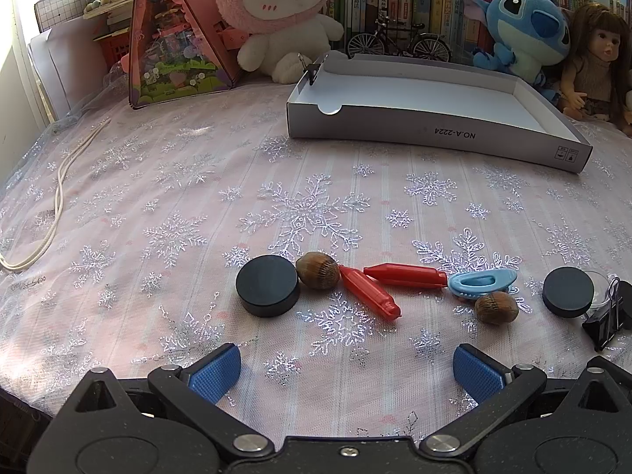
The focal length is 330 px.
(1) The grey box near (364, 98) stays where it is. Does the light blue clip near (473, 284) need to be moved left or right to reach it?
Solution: left
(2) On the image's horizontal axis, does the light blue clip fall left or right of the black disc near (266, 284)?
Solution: right
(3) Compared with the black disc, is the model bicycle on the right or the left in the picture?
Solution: right
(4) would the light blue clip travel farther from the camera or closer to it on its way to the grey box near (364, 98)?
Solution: farther
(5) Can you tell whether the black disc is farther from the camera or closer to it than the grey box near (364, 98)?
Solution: closer
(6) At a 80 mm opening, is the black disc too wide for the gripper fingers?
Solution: no
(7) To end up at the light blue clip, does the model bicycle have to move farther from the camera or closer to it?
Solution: closer
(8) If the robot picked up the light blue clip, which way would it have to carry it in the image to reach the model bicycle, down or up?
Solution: up
